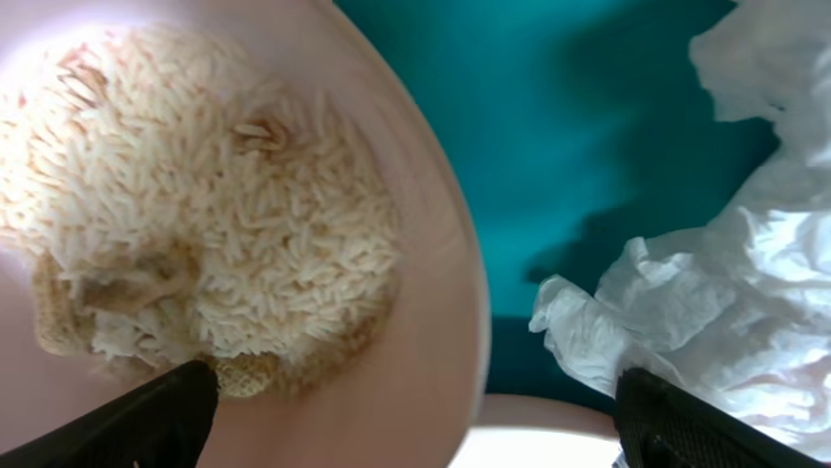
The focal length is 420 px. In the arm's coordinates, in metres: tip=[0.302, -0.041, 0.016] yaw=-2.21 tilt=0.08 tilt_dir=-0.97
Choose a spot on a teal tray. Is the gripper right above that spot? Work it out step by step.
Teal tray: pixel (564, 102)
Spot straight below the gripper: (412, 384)
Offset right in the image ≈ 0.032 m
Offset up in the image ≈ 0.060 m
Image right, in the arm's axes = (cos(yaw), sin(yaw)) = (cos(-2.21), sin(-2.21)) = (-0.597, -0.803)
Image up, in the arm's axes = (-sin(yaw), cos(yaw)) = (0.803, -0.597)
Move = offset right * image right + offset up * image up = 0.032 * (-0.597, -0.803) + 0.060 * (0.803, -0.597) = (0.029, -0.062) m
Goal = tip + move = (0.302, -0.041) + (0.029, -0.062) = (0.331, -0.103) m
Length of the move = sqrt(0.029^2 + (-0.062)^2) = 0.068 m
Lined up (within 0.02 m)? 0.068 >= 0.02, so no
